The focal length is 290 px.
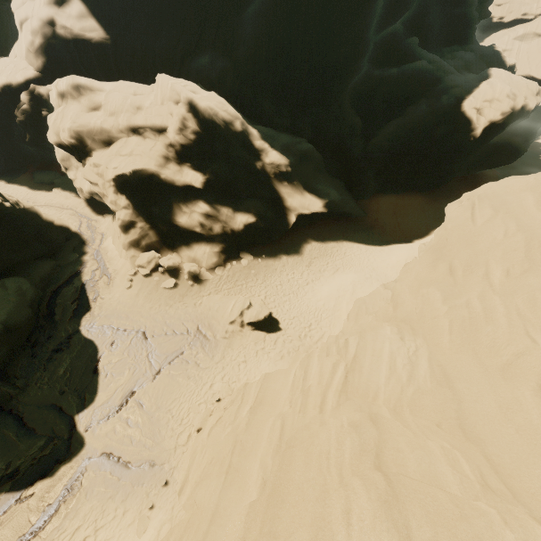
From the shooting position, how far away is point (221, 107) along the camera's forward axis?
77.0 ft

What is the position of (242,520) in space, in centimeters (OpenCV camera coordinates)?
(-57, 510, 586)

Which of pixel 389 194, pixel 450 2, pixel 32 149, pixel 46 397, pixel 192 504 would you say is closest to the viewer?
pixel 192 504

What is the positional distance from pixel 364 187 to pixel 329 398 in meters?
27.2

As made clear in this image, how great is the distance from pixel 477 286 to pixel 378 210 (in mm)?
21070

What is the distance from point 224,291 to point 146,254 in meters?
6.17

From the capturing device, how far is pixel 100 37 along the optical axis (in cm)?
2619

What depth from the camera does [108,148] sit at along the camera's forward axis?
2147 centimetres

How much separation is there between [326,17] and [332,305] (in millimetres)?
26340

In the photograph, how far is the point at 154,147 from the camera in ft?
70.2

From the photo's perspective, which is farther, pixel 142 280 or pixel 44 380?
pixel 142 280

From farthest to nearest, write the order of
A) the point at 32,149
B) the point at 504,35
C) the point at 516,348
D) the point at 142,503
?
the point at 504,35 → the point at 32,149 → the point at 142,503 → the point at 516,348

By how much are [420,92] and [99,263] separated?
36033 millimetres

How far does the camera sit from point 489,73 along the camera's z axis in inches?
1142

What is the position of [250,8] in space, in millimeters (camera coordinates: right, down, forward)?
(-2034, -25755, 27790)

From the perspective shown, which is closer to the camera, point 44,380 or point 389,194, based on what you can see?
point 44,380

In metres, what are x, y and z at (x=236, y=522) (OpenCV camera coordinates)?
(-0.70, 5.17, 5.89)

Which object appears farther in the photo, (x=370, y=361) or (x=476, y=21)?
(x=476, y=21)

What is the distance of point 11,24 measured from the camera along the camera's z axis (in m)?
28.2

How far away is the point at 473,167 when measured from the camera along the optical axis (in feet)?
101

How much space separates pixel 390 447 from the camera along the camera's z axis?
5.93m

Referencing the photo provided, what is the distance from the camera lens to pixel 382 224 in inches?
1159

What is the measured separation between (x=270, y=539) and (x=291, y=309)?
15591 millimetres
